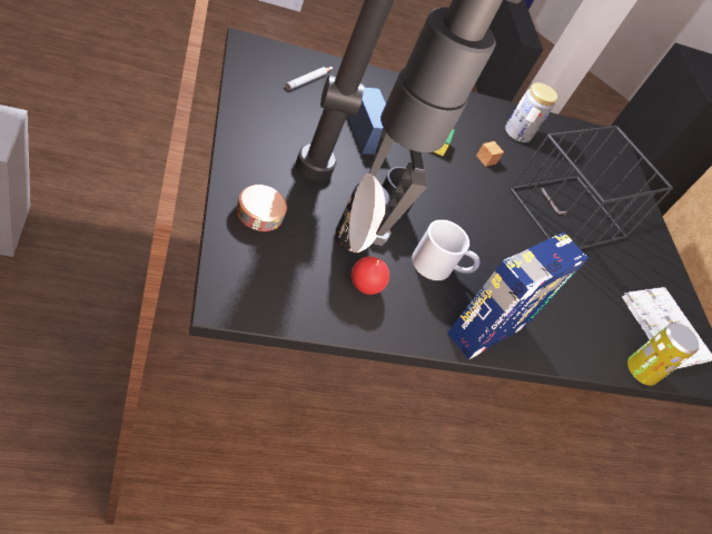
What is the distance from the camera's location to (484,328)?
1140 mm

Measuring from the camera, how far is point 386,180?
1.299 meters

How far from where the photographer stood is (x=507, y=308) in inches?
42.80

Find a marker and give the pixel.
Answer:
[306,78]

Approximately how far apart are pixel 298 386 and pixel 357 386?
0.620 ft

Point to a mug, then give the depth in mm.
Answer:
(439,259), 1243 mm

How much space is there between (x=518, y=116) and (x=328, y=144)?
1.814 feet

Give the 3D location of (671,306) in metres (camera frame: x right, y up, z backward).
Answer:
(0.654, -0.082, -1.443)

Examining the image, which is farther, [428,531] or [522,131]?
[428,531]

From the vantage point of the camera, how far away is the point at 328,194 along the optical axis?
1335mm

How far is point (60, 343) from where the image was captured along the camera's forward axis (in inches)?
75.54

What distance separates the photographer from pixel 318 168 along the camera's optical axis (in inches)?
51.94

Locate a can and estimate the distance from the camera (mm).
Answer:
[663,354], 1230 mm

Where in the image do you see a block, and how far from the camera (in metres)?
[368,120], 1.409 metres

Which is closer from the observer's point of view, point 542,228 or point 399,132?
point 399,132

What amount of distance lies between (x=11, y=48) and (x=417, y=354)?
7.144 ft

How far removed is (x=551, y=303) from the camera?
134.9 centimetres

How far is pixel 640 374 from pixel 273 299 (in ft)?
2.258

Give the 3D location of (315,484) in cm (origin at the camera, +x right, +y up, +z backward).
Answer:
(-11.1, -59.5, -190.6)

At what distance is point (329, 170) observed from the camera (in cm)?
133.2

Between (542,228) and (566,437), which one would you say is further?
(566,437)
